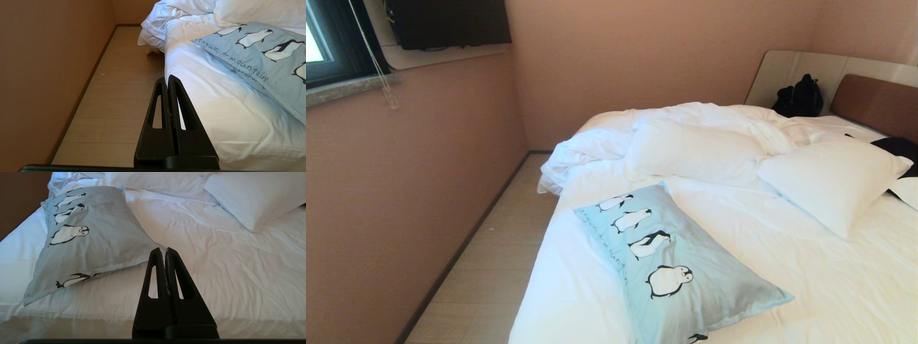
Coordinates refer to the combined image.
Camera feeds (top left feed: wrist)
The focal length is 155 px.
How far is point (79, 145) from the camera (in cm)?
105.6
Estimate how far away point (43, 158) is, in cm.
91.9
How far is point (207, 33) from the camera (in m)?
0.941
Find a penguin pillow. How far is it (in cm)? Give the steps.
Position in the image: (258, 48)
Edge pixels: (248, 83), (286, 30)
Size in pixels = sqrt((286 - 248)^2 + (83 - 30)^2) = 65 px
True size ≈ 23.5 cm
Distance = focal length * true size / size in pixels = 155 * 23.5 / 65 = 56.0 cm
